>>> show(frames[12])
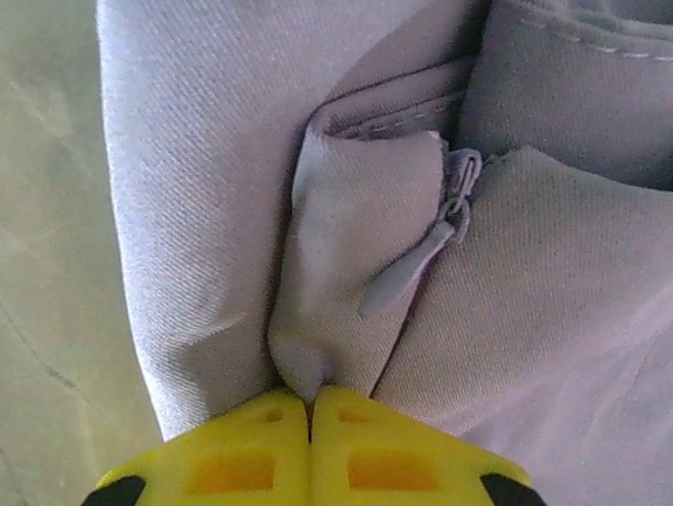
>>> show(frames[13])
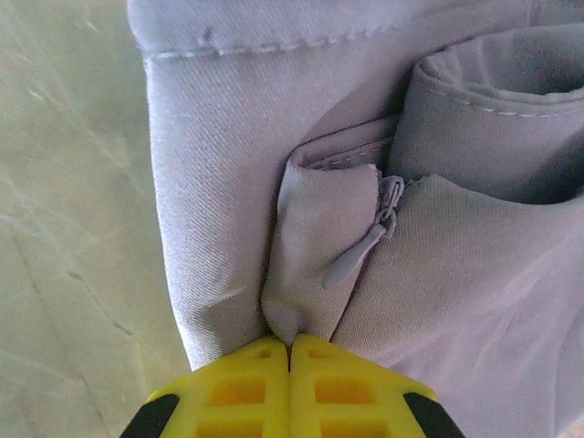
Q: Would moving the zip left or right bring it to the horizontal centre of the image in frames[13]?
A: left
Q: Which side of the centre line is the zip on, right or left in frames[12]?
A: right
